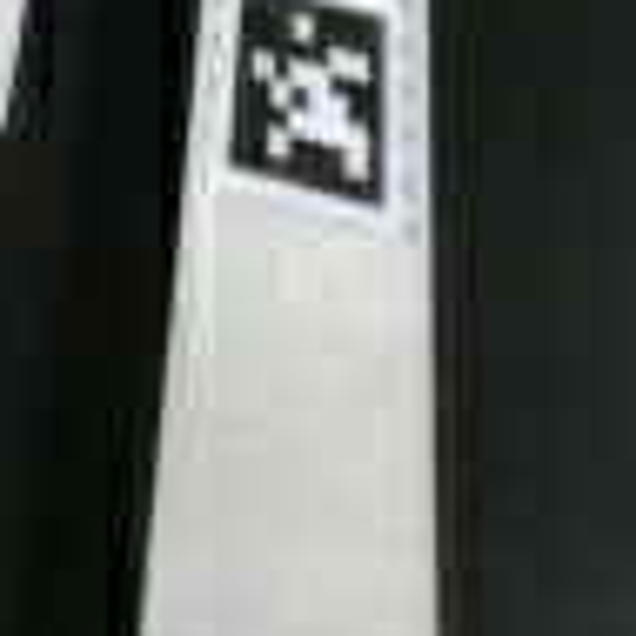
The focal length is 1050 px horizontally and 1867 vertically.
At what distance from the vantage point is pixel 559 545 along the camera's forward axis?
0.157m

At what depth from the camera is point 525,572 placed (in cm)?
15.4

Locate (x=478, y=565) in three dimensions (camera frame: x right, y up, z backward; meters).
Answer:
(0.022, -0.020, -0.153)

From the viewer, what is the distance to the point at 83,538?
142 mm

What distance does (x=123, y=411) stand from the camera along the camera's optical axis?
15.0 cm

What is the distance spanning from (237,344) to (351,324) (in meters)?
0.014

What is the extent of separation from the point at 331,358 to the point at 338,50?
3.0 cm

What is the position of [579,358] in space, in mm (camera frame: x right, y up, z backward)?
(40, -4, -170)

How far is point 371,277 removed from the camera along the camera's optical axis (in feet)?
0.424

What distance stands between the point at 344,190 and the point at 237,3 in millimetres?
22

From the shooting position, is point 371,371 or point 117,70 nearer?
point 371,371

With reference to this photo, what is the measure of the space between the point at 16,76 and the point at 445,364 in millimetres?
74

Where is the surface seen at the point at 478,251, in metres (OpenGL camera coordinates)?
(0.025, 0.006, -0.175)

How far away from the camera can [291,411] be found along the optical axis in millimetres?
119

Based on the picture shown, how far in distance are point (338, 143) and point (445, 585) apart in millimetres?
39

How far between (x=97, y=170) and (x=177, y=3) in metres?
0.027

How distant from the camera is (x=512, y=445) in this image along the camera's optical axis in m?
0.162

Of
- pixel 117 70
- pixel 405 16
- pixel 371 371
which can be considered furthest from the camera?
pixel 117 70

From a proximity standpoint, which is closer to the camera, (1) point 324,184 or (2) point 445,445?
(1) point 324,184

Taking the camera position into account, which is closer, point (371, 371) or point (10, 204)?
point (371, 371)

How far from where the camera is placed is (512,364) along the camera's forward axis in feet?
0.550

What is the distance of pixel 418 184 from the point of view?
0.449 feet

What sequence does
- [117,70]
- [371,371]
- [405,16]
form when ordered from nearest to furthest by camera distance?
[371,371]
[405,16]
[117,70]
